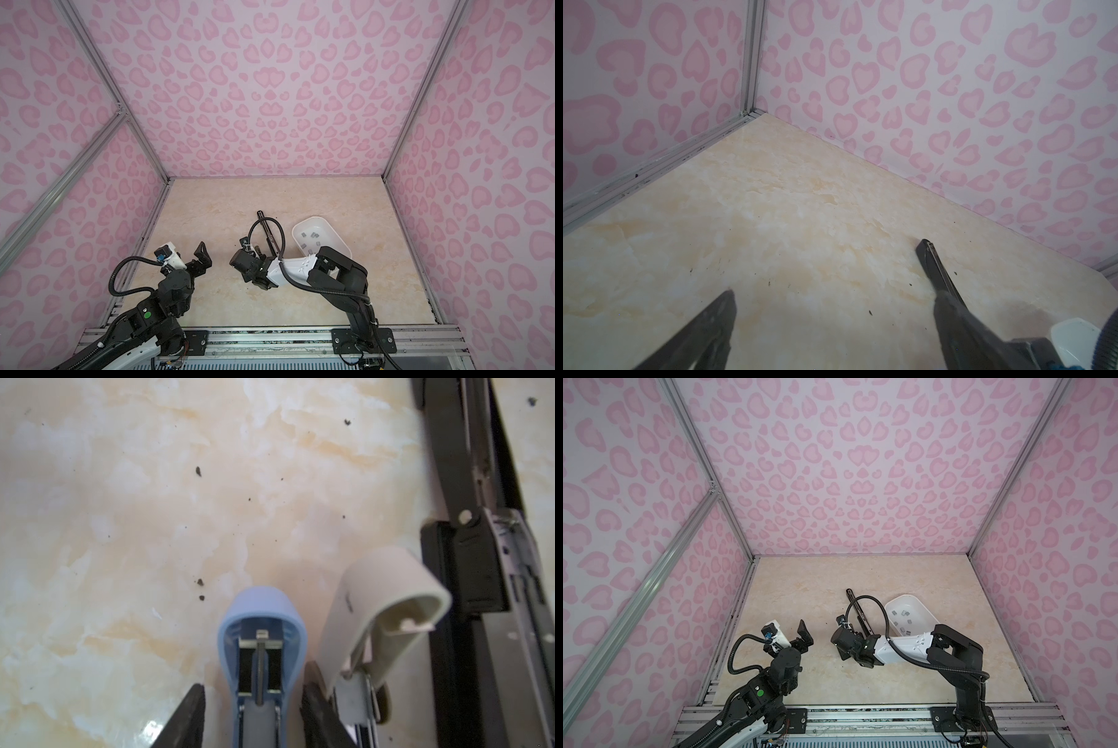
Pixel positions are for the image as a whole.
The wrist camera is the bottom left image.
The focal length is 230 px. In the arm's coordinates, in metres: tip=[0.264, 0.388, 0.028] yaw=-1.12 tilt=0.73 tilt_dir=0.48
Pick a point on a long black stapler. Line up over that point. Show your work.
Long black stapler: at (477, 539)
Going straight down, the gripper lands at: (249, 695)
Error right in the picture ~ 0.103 m
Error up in the picture ~ 0.062 m
Picture right, in the arm's axes = (cos(yaw), sin(yaw)) = (cos(-1.12), sin(-1.12)) = (0.436, -0.900)
Picture up, in the arm's axes = (-sin(yaw), cos(yaw)) = (0.900, 0.436)
Move = error right * picture right + error up * picture up = 0.103 * (0.436, -0.900) + 0.062 * (0.900, 0.436) = (0.101, -0.066) m
Goal = tip + move = (0.264, 0.388) + (0.101, -0.066) = (0.365, 0.322) m
Distance to move = sqrt(0.101**2 + (-0.066)**2) = 0.121 m
Lined up before moving (within 0.02 m)? 0.121 >= 0.02, so no
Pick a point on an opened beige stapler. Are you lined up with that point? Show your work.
Opened beige stapler: at (383, 588)
Going straight down, the gripper lands at: (249, 695)
Error right in the picture ~ 0.033 m
Error up in the picture ~ 0.034 m
Picture right, in the arm's axes = (cos(yaw), sin(yaw)) = (cos(-1.12), sin(-1.12)) = (0.436, -0.900)
Picture up, in the arm's axes = (-sin(yaw), cos(yaw)) = (0.900, 0.436)
Move = error right * picture right + error up * picture up = 0.033 * (0.436, -0.900) + 0.034 * (0.900, 0.436) = (0.045, -0.015) m
Goal = tip + move = (0.264, 0.388) + (0.045, -0.015) = (0.309, 0.373) m
Distance to move = sqrt(0.045**2 + (-0.015)**2) = 0.047 m
Lined up (within 0.02 m)? 0.047 >= 0.02, so no
